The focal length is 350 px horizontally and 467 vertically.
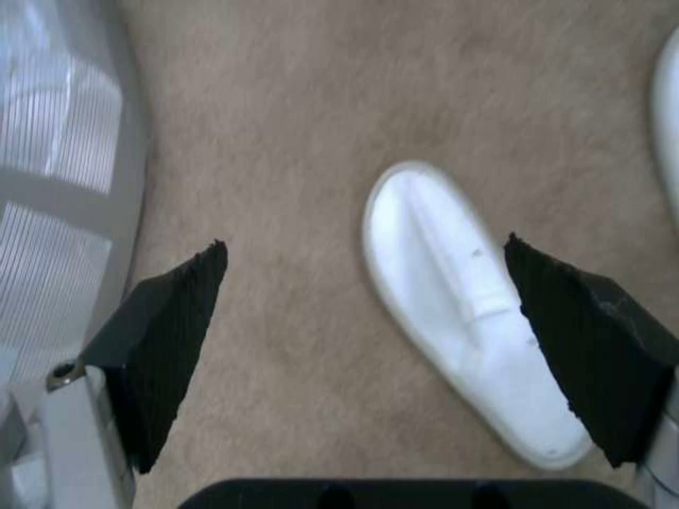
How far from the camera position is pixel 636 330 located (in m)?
0.08

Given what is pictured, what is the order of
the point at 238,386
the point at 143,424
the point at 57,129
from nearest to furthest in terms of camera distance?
the point at 143,424
the point at 57,129
the point at 238,386

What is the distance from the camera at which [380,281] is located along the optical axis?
347 millimetres

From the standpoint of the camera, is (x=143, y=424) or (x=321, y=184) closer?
(x=143, y=424)

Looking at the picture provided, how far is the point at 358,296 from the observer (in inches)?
14.36

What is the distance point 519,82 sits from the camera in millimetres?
344

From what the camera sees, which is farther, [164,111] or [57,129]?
[164,111]

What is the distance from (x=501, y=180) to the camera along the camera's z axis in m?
0.34

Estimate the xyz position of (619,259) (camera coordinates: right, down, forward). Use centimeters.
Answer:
(26.4, 0.4, 32.4)

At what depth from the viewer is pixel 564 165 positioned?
13.18 inches

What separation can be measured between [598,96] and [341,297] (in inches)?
11.56

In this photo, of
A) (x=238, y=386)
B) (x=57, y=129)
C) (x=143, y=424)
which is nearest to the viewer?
(x=143, y=424)

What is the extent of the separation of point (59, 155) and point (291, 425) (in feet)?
0.96

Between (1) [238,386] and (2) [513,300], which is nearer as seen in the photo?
(2) [513,300]

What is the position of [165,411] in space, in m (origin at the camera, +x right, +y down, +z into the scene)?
(-0.045, 0.030, 0.087)

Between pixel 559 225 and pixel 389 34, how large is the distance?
0.23m

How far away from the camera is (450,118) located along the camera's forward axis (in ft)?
1.16

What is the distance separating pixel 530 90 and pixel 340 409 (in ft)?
1.03

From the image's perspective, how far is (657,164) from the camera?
0.32 m

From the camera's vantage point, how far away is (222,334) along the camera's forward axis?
387 mm

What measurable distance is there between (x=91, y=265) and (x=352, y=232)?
261 millimetres

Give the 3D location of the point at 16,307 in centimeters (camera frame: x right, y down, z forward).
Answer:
(-27.0, 3.3, 28.0)

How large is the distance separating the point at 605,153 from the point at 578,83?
5.8 centimetres
